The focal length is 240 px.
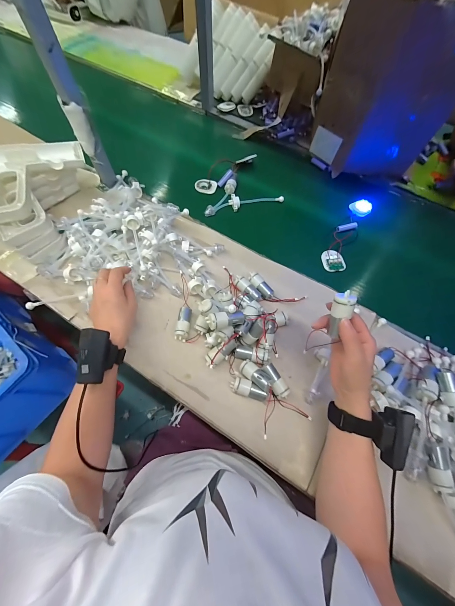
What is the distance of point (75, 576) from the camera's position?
5.78 inches

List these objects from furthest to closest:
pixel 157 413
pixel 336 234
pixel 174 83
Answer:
pixel 157 413
pixel 174 83
pixel 336 234

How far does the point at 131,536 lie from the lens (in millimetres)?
179

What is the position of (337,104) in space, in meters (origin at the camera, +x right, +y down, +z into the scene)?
(0.266, -0.480, 0.585)

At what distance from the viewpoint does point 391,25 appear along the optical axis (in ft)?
1.525

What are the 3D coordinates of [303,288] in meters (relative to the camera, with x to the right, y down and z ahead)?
(0.162, -0.032, 0.517)

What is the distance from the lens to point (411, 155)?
24.15 inches

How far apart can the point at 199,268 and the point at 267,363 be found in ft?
0.757

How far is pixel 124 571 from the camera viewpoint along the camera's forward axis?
15.5 centimetres

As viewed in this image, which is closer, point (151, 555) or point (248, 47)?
point (151, 555)

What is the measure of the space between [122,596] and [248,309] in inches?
13.93

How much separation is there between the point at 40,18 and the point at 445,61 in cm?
71.5

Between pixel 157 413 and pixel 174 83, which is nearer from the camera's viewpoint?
pixel 174 83

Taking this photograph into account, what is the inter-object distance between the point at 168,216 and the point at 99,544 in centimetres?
51.5

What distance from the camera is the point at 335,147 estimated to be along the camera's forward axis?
648 mm

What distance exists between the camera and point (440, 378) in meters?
0.392

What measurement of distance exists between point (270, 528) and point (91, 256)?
0.500 meters

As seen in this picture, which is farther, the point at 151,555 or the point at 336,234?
the point at 336,234

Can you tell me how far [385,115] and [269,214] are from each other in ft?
1.096

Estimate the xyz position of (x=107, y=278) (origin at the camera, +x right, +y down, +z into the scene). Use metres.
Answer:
(-0.193, -0.039, 0.391)

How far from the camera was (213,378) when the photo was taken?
43.4 centimetres

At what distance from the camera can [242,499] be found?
0.761 ft

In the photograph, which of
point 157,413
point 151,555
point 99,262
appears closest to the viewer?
point 151,555
